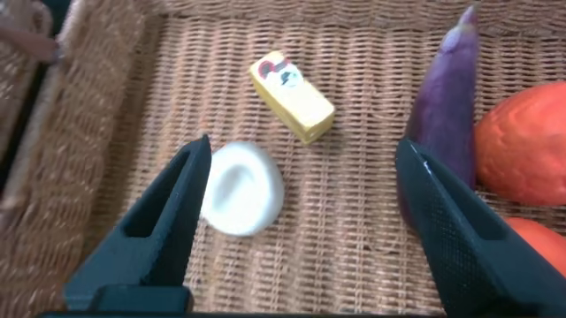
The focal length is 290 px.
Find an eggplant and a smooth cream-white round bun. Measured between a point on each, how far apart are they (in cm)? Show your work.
Eggplant: pixel (439, 129), depth ≈ 18.0 cm
Smooth cream-white round bun: pixel (242, 202), depth ≈ 18.7 cm
Gap across the image ≈ 13.3 cm
Depth gap = 18.7 − 18.0 = 0.7 cm
Straight-line distance = √(gap across the image² + depth gap²) = √(13.3² + 0.7²) = 13.3 cm
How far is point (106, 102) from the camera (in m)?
0.219
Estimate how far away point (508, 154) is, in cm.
16.5
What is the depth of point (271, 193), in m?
0.187
